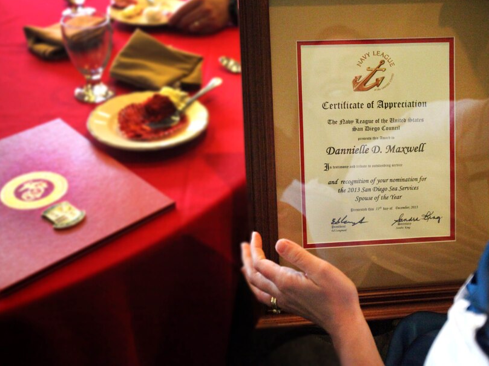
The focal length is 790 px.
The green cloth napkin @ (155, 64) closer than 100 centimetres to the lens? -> No.
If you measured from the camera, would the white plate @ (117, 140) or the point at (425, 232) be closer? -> The point at (425, 232).
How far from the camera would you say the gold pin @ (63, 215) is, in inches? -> Approximately 39.9 inches.
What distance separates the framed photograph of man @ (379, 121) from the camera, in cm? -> Approximately 94.7 centimetres.
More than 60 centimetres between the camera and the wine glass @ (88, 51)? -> Yes.
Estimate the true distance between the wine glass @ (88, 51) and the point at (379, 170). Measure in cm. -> Approximately 55.7 centimetres.
